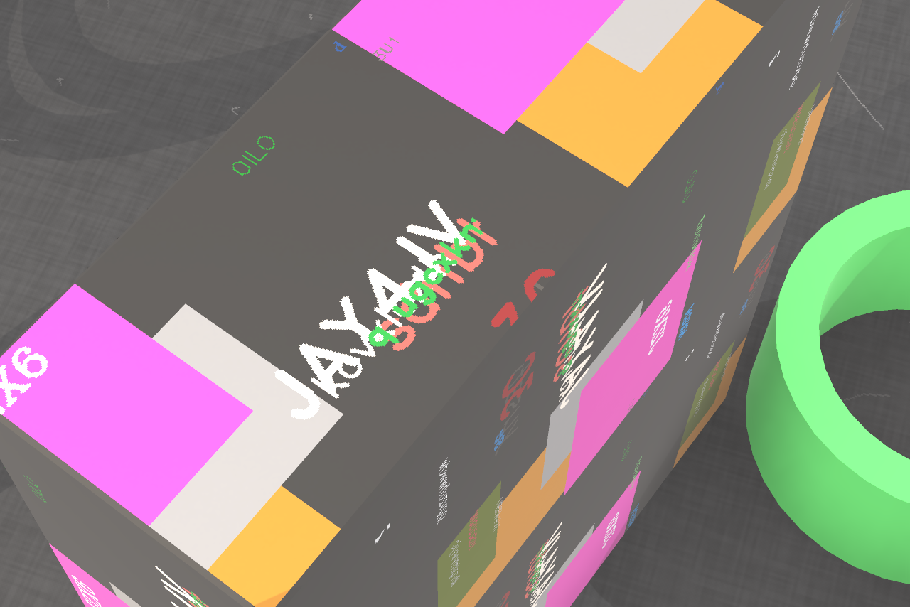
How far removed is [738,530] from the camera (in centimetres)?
44.8

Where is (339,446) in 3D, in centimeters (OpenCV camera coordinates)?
(-1.6, 2.0, 22.5)

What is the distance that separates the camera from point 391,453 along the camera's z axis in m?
0.225

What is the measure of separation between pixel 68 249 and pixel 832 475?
23.6 centimetres

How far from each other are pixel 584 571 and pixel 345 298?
0.674 ft

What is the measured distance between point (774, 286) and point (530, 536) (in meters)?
0.182

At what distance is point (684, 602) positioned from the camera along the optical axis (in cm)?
43.7

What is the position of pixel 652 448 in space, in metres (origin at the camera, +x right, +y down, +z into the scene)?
(0.050, 0.036, 0.404)

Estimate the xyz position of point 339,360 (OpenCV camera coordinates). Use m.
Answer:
(-0.017, 0.008, 0.232)

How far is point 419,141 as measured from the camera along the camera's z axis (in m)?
0.251

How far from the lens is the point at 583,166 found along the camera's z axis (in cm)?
24.9

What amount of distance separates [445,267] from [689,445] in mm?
234

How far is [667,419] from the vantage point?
39.9cm

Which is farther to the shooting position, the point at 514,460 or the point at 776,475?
the point at 776,475

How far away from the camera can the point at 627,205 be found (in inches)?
9.81

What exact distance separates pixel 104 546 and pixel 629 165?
100mm

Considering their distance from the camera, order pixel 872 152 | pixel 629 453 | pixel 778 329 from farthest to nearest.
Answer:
pixel 872 152 > pixel 778 329 > pixel 629 453

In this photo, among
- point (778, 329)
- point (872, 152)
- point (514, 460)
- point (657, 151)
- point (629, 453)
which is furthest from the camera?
point (872, 152)

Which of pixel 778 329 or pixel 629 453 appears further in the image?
pixel 778 329

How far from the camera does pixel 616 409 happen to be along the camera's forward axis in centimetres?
33.5

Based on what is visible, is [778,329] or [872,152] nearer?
[778,329]

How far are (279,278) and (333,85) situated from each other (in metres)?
0.036

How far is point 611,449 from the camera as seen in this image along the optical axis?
0.356 meters
